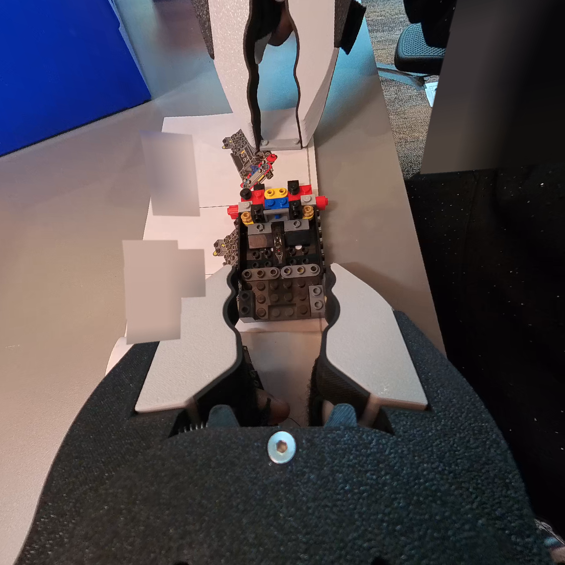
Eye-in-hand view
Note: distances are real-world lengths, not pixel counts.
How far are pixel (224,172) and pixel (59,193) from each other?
138 mm

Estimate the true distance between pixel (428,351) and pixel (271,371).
82 mm

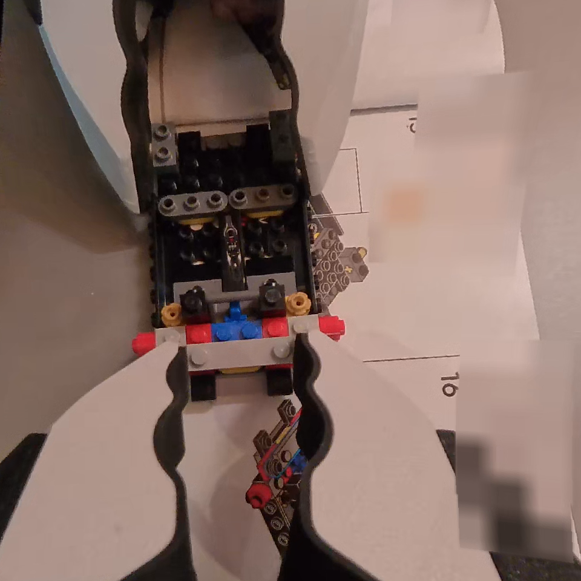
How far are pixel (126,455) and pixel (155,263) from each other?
93 mm

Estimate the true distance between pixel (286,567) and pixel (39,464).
88 mm

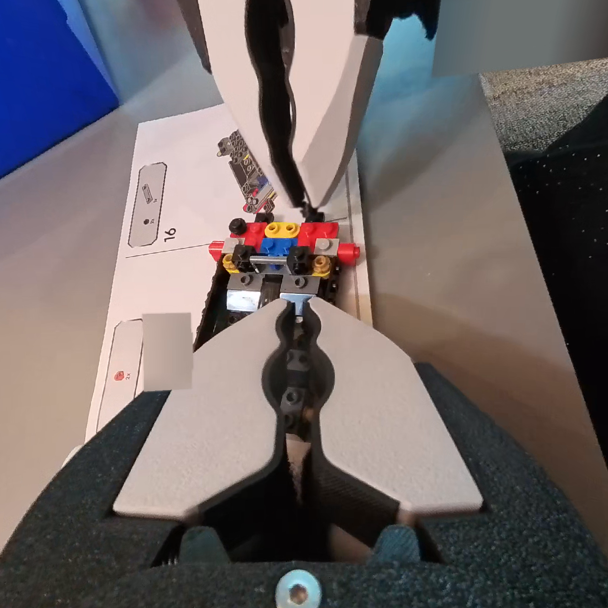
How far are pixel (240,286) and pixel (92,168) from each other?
149 mm

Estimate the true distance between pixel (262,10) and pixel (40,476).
203 mm

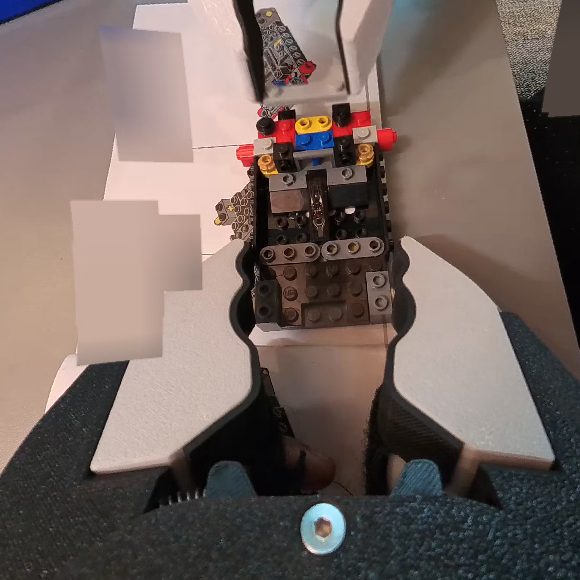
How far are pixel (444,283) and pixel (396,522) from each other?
64 mm

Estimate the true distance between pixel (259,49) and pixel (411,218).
87 mm

